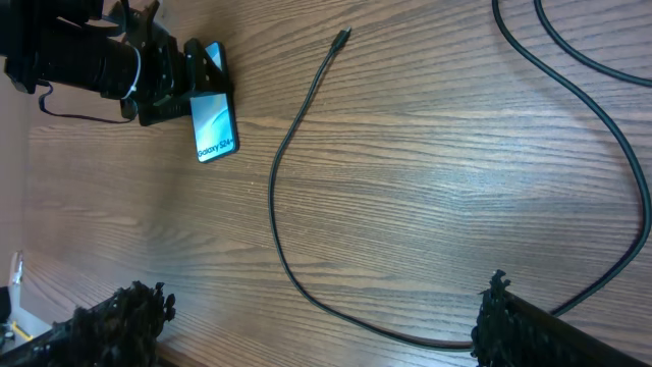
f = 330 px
Quick sanity check: is the phone near x=214, y=111 closer than 0.3 m to the end effector tips? (yes/no)
No

